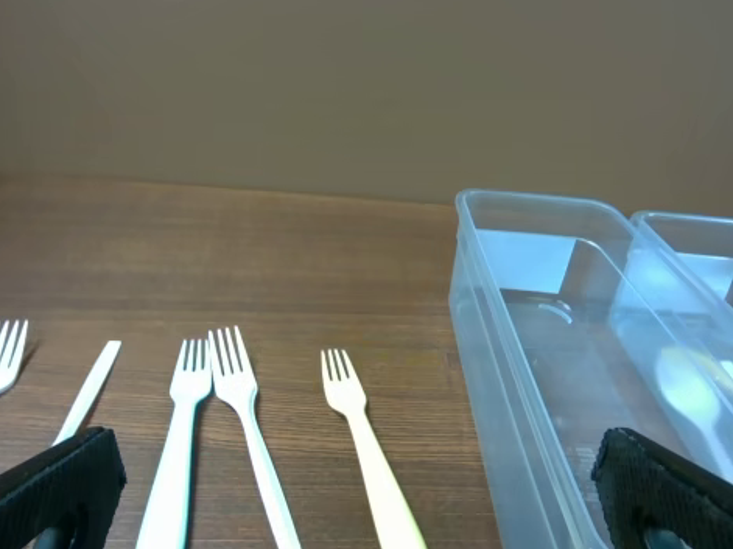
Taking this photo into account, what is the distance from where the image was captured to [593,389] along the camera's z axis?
36.7 cm

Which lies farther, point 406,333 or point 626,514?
point 406,333

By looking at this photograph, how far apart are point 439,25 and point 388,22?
0.175 feet

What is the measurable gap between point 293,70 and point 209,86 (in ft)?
0.311

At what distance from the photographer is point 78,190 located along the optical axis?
574 mm

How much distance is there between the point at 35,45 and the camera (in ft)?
1.731

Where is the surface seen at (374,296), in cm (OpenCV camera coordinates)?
(0.7, 1.9, 44.6)

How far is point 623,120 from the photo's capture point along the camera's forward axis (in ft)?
1.897

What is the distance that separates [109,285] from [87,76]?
0.269 meters

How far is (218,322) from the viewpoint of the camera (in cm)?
39.5

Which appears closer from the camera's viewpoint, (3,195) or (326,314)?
(326,314)

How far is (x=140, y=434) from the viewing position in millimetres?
300

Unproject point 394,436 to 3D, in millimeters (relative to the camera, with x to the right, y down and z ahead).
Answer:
(17, 101, 317)

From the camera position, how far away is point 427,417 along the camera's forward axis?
0.333 meters

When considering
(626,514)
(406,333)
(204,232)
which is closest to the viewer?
(626,514)

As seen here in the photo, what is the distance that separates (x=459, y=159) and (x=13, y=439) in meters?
0.501

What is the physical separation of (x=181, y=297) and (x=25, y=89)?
343 millimetres

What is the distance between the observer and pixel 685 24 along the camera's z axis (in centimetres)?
52.2

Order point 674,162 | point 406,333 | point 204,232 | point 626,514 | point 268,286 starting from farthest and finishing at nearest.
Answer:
point 674,162, point 204,232, point 268,286, point 406,333, point 626,514

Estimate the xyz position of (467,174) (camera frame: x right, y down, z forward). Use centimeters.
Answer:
(12.2, -12.1, 61.3)

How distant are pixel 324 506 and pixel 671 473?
0.755ft

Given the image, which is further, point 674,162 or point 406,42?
point 674,162

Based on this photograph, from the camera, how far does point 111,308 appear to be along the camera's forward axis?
1.307 ft
